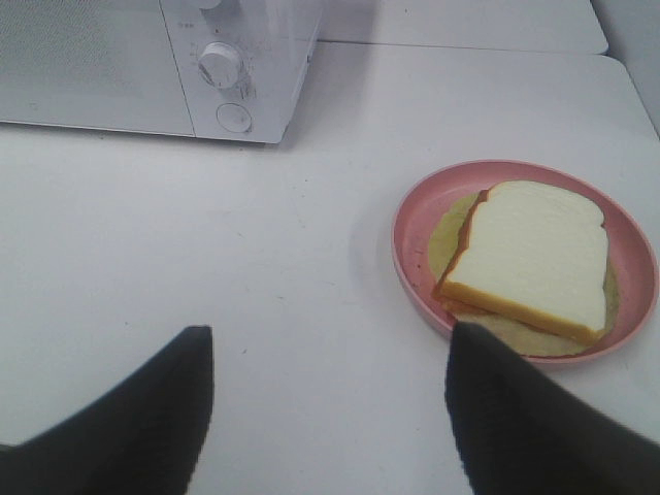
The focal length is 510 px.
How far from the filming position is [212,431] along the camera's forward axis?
1.179 feet

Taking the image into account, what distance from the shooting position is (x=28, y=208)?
50.8 cm

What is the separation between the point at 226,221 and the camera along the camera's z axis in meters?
0.492

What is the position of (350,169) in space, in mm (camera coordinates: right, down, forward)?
(22, -61, 539)

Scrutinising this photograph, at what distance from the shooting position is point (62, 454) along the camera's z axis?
0.222ft

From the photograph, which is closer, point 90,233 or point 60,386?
point 60,386

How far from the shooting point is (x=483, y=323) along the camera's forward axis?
1.290ft

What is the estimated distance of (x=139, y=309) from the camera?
42.7 centimetres

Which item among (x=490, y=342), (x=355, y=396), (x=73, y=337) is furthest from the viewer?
(x=73, y=337)

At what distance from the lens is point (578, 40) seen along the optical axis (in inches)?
27.93

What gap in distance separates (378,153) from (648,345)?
0.986ft

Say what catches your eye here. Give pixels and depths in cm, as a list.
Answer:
- pink plate [413, 258]: 45.2 cm
- shut microwave [125, 63]: 49.5 cm
- desk [257, 268]: 45.3 cm
- sandwich [530, 258]: 39.0 cm

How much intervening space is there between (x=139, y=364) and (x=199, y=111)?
0.258 metres

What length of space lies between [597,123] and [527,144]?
3.75 inches

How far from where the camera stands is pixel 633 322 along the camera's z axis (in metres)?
0.388

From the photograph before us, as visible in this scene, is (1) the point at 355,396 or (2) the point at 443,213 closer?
(1) the point at 355,396

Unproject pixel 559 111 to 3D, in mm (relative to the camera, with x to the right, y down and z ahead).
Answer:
(265, -134, 599)

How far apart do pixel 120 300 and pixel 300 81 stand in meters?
0.321
